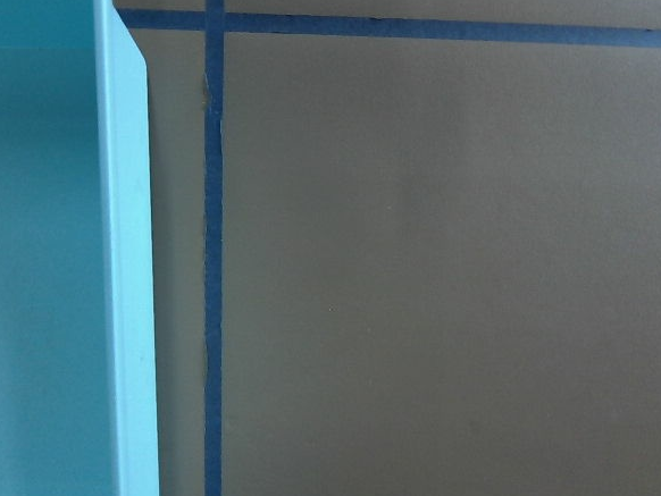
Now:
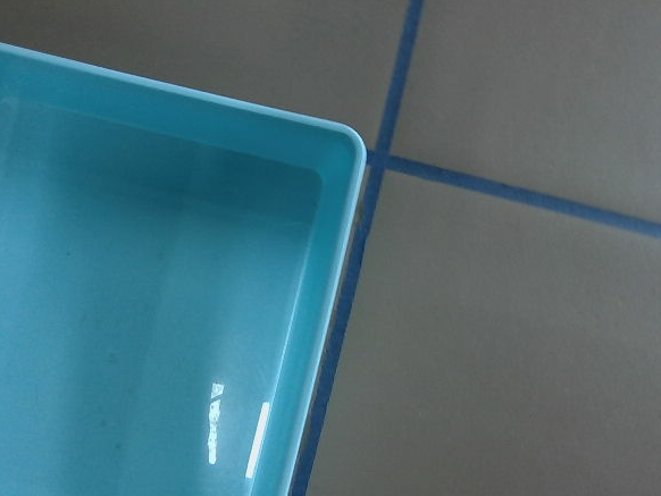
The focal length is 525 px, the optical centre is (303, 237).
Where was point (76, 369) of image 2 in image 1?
out of view
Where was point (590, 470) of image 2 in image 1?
[535, 334]
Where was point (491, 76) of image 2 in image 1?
out of view
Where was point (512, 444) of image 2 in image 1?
[442, 323]
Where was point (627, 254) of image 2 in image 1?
[538, 76]
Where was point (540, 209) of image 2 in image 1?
[422, 42]
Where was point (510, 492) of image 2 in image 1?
[449, 376]
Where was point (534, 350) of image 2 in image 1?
[447, 212]
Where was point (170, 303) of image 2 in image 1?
[6, 248]
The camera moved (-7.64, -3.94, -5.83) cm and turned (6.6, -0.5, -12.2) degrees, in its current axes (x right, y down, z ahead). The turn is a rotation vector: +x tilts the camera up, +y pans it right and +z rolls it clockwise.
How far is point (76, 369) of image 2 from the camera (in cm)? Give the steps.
In image 1: out of view, so can't triangulate
Depth ~ 35.2 cm
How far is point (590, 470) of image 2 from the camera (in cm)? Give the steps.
In image 1: (535, 334)
Lens distortion: small
With the camera's turn undone = (535, 334) rotated by (-6.6, 0.5, 12.2) degrees = (515, 448)
Parallax in x = 515 - 590 = -75 px
Pixels from centre = 515 - 303 = 212 px
Depth = (focal length * move right - pixels from centre * move ahead) / parallax = (525 * (-7.64) - 212 * (-5.83)) / (-75) = (-4011 - (-1235.96)) / (-75) = -2775.04 / (-75) = 37.0 cm
